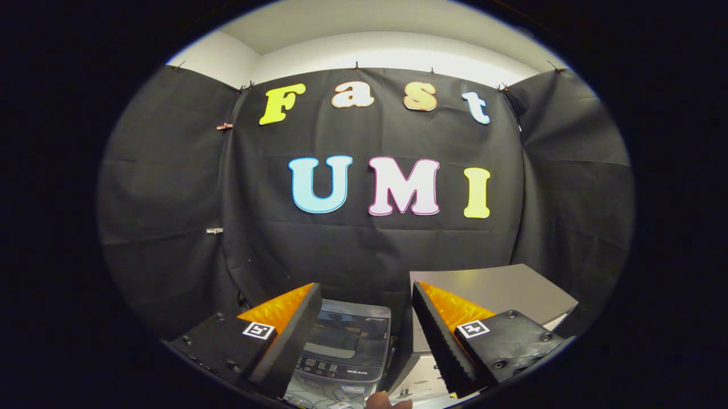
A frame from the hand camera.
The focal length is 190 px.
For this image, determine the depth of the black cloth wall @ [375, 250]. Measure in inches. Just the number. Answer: 34.5
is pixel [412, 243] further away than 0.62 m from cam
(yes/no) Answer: yes
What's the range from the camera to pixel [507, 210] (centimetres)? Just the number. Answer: 86.9
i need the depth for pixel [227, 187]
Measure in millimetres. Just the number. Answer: 885
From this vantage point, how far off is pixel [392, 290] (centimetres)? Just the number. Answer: 87.8
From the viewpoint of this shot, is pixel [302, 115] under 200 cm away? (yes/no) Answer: yes
